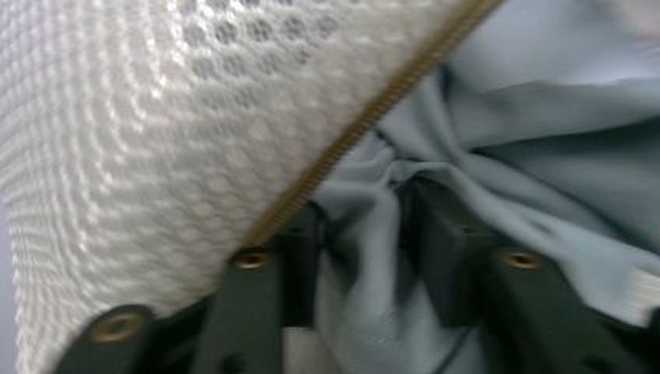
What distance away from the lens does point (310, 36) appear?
2.48 inches

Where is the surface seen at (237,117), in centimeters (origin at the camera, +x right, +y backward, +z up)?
(-1.9, -6.8, 1.4)

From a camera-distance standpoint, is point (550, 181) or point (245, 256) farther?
point (550, 181)

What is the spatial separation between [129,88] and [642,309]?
0.459ft

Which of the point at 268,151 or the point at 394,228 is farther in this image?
the point at 394,228

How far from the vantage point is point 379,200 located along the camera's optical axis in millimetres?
102

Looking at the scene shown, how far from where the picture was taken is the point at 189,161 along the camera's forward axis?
0.076 metres

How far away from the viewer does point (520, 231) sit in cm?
9.7

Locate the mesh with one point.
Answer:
(156, 117)

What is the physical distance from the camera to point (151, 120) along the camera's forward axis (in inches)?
3.13

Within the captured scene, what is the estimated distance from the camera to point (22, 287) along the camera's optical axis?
8.8 centimetres

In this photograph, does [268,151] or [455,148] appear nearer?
[268,151]

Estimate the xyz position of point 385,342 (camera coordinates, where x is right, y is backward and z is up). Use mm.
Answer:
(14, -85, -39)

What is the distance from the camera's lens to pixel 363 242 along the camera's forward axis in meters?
0.097

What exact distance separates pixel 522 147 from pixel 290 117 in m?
0.082

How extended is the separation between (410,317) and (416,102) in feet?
0.222

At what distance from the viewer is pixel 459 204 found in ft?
0.275

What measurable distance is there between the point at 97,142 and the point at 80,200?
0.056 feet

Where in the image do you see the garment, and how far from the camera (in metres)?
(530,117), 0.102 metres
